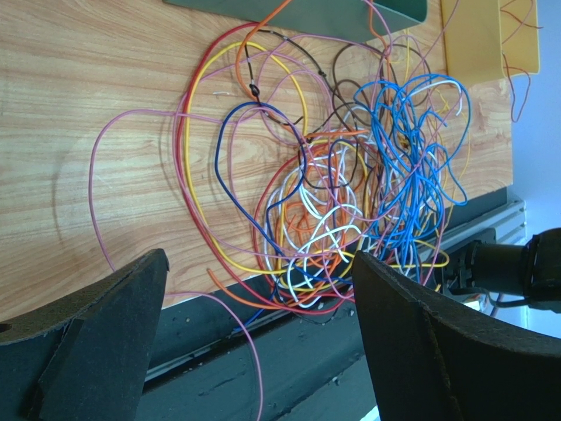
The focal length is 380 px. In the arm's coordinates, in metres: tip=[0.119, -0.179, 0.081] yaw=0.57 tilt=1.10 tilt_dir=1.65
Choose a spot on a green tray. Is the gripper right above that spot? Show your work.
Green tray: pixel (332, 18)
Going straight down, the gripper lands at: (163, 251)
Offset right in the picture ≈ 0.101 m
Offset up in the picture ≈ 0.152 m
Picture right, in the arm's axes = (cos(yaw), sin(yaw)) = (cos(0.57), sin(0.57)) = (0.842, 0.540)
Picture up, in the arm's axes = (-sin(yaw), cos(yaw)) = (-0.540, 0.842)
Move = offset right × picture right + offset up × picture up = 0.101 × (0.842, 0.540) + 0.152 × (-0.540, 0.842) = (0.003, 0.183) m
Target = tip + move = (0.119, -0.179) + (0.003, 0.183) = (0.122, 0.004) m
Distance to move = √(0.003² + 0.183²) = 0.183 m
Lined up (within 0.02 m)? 0.183 ≥ 0.02, so no
